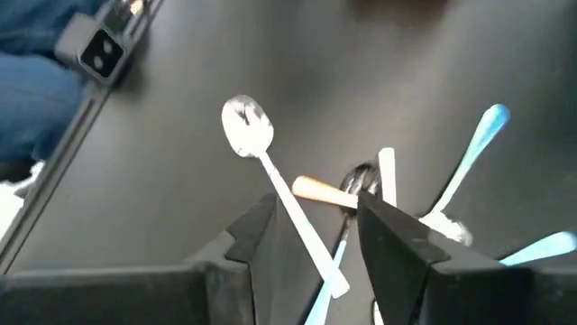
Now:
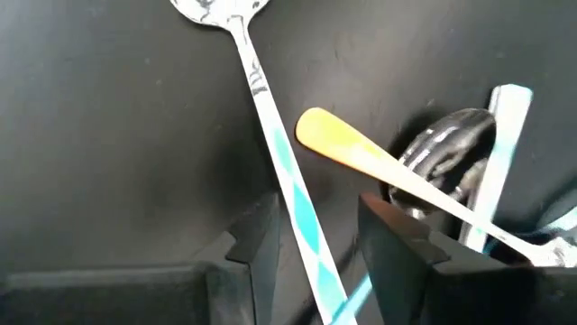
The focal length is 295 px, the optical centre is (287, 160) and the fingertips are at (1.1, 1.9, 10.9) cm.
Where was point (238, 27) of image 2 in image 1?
[261, 152]
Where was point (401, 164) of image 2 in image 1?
[347, 194]
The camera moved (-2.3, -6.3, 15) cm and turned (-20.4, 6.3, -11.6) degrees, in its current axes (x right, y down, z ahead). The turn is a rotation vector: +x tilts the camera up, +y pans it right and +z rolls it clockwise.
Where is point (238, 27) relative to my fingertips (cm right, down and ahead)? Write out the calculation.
Match in image 1: (261, 152)
Lens distortion: small
Corrected for the turn = (261, 152) rotated by (20.4, -6.3, 11.6) degrees = (238, 31)
Disparity in y = 31 - 27 = 4 px, too small to triangulate
Estimated depth ≈ 10.9 cm
Right of the camera = (x - centre x) × depth / focal length = (238 - 287) × 10.9 / 295 = -1.8 cm
Down from the camera = (y - centre y) × depth / focal length = (27 - 160) × 10.9 / 295 = -4.9 cm
Offset = (right, down, depth) - fingertips = (-1.8, -4.9, 10.9) - (1.1, 1.9, 10.9) = (-2.9, -6.8, 0.0) cm
If I closed now, would that point be between the fingertips? no
